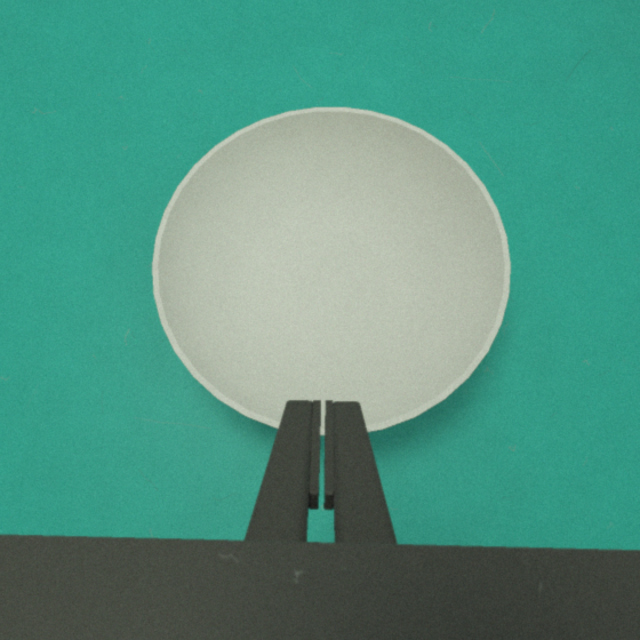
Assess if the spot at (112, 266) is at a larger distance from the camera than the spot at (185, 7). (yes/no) No
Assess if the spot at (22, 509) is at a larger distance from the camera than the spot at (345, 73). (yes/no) No
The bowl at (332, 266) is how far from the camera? 11.4 inches
